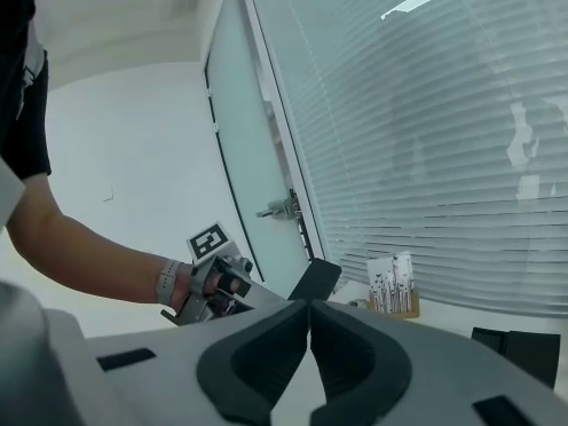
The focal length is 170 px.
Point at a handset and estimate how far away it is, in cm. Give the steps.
Location: (314, 277)
Endpoints: (302, 275), (331, 293)
Apparent size = sqrt((331 - 302)**2 + (293 - 275)**2) = 34 px
Actual size ~ 4.5 cm
Depth = focal length * actual size / apparent size = 170 * 4.5 / 34 = 22.5 cm
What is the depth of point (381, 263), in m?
0.336
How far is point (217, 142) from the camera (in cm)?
125.1
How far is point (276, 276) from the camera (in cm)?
104.8
